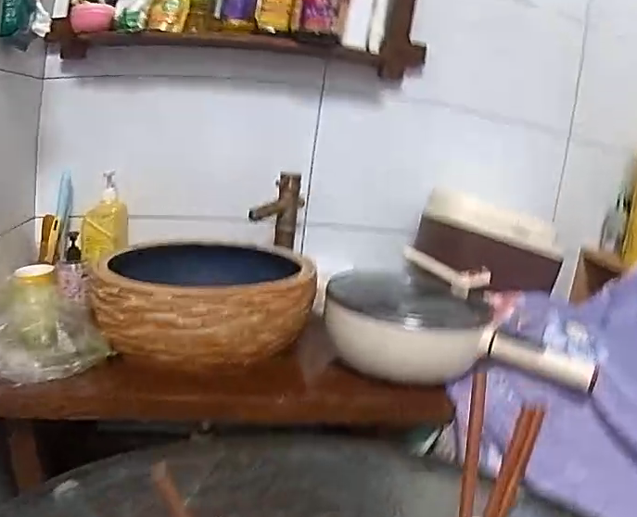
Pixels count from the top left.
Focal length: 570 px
<question>Guess how far the spot at pixel (114, 355) is from the lens. Report lengths in cm. Round it.</question>
<answer>Roughly 89 centimeters</answer>
<question>How far away does the spot at pixel (370, 369) sit from the point where this was shot? Report lengths in cm. Round it.</question>
<answer>Roughly 88 centimeters</answer>
<question>Say the depth of the spot at pixel (255, 10). Report lengths in cm. Round it.</question>
<answer>Roughly 105 centimeters</answer>
